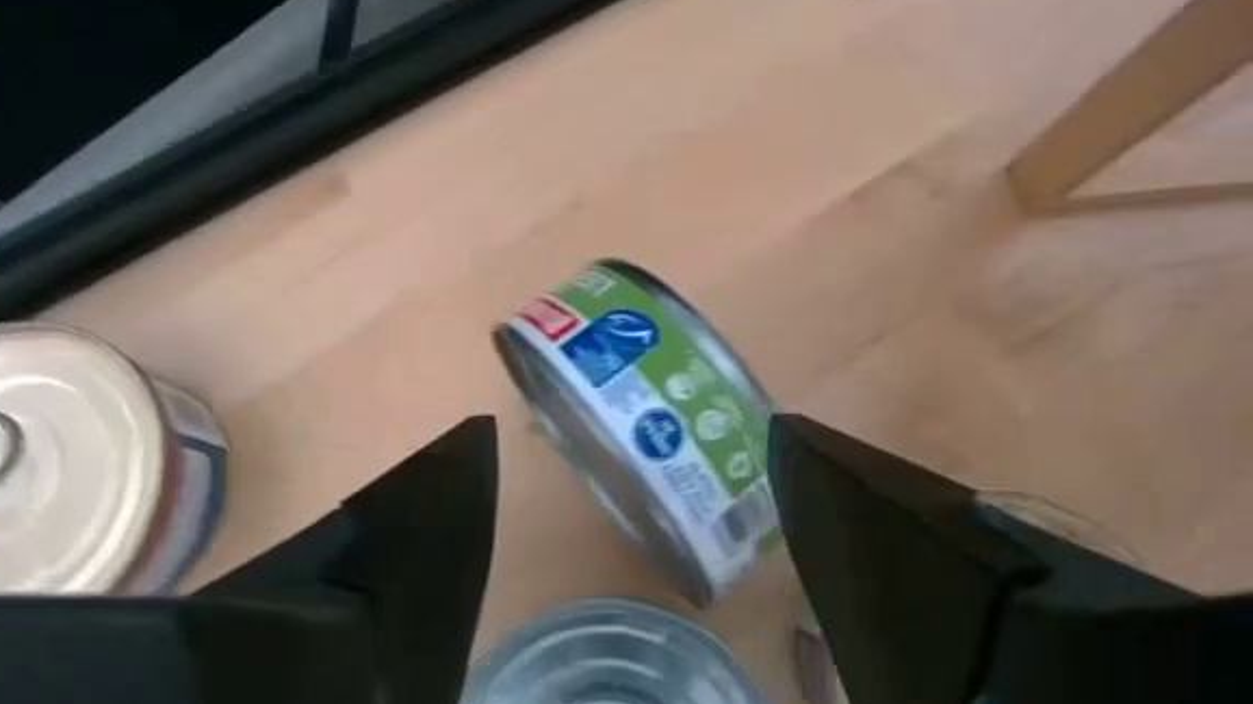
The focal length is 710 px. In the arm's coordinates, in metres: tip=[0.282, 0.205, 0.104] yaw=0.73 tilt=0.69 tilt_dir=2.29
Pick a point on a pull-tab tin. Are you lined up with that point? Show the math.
Pull-tab tin: pixel (9, 453)
Going straight down, the gripper lands at: (595, 520)
Gap right in the image: about -0.156 m
Gap up in the image: about 0.013 m
Image right, in the arm's axes = (cos(yaw), sin(yaw)) = (cos(0.73), sin(0.73)) = (0.745, 0.667)
Image up, in the arm's axes = (-sin(yaw), cos(yaw)) = (-0.667, 0.745)
Move = gap right * image right + gap up * image up = -0.156 * (0.745, 0.667) + 0.013 * (-0.667, 0.745) = (-0.125, -0.094) m
New position = tip + move = (0.282, 0.205) + (-0.125, -0.094) = (0.157, 0.111) m
Length of the move = sqrt((-0.125)^2 + (-0.094)^2) = 0.156 m
Lined up (within 0.02 m)? 0.156 >= 0.02, so no
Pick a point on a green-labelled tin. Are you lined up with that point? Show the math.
Green-labelled tin: pixel (640, 419)
Going straight down, the gripper lands at: (595, 520)
Gap right in the image: about 0.005 m
Gap up in the image: about 0.013 m
Image right, in the arm's axes = (cos(yaw), sin(yaw)) = (cos(0.73), sin(0.73)) = (0.745, 0.667)
Image up, in the arm's axes = (-sin(yaw), cos(yaw)) = (-0.667, 0.745)
Move = gap right * image right + gap up * image up = 0.005 * (0.745, 0.667) + 0.013 * (-0.667, 0.745) = (-0.005, 0.013) m
New position = tip + move = (0.282, 0.205) + (-0.005, 0.013) = (0.277, 0.218) m
Length of the move = sqrt((-0.005)^2 + 0.013^2) = 0.014 m
Lined up (within 0.02 m)? 0.014 < 0.02, so yes
